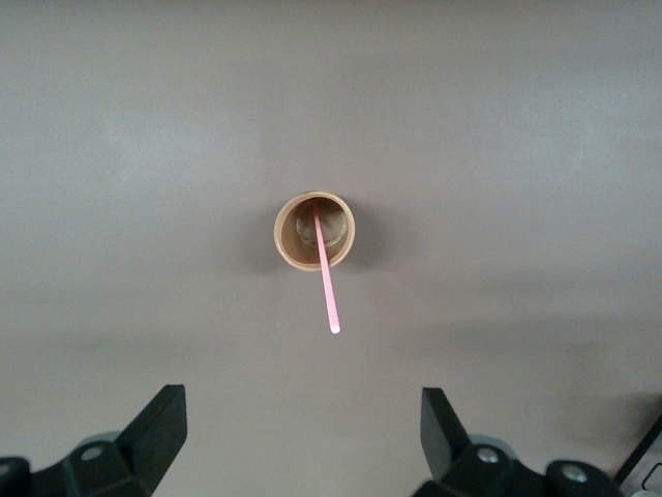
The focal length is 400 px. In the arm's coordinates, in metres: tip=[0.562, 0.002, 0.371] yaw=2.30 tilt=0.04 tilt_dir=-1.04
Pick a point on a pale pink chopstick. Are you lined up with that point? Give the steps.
Pale pink chopstick: pixel (325, 271)
Going straight down, the gripper lands at: (333, 264)
Offset right in the image ≈ -0.002 m
Offset up in the image ≈ 0.019 m
Image right, in the arm's axes = (cos(yaw), sin(yaw)) = (cos(2.30), sin(2.30)) = (-0.666, 0.746)
Image up, in the arm's axes = (-sin(yaw), cos(yaw)) = (-0.746, -0.666)
Move = offset right × image right + offset up × image up = -0.002 × (-0.666, 0.746) + 0.019 × (-0.746, -0.666) = (-0.013, -0.014) m
Target = tip + move = (0.562, 0.002) + (-0.013, -0.014) = (0.549, -0.012) m
Length of the move = √((-0.013)² + (-0.014)²) = 0.019 m
Lined up (within 0.02 m)? 0.019 < 0.02, so yes
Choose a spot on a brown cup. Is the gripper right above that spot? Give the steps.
Brown cup: pixel (338, 223)
Going straight down, the gripper lands at: (333, 264)
Offset right in the image ≈ 0.008 m
Offset up in the image ≈ 0.056 m
Image right, in the arm's axes = (cos(yaw), sin(yaw)) = (cos(2.30), sin(2.30)) = (-0.666, 0.746)
Image up, in the arm's axes = (-sin(yaw), cos(yaw)) = (-0.746, -0.666)
Move = offset right × image right + offset up × image up = 0.008 × (-0.666, 0.746) + 0.056 × (-0.746, -0.666) = (-0.047, -0.031) m
Target = tip + move = (0.562, 0.002) + (-0.047, -0.031) = (0.515, -0.029) m
Length of the move = √((-0.047)² + (-0.031)²) = 0.056 m
Lined up (within 0.02 m)? 0.056 ≥ 0.02, so no
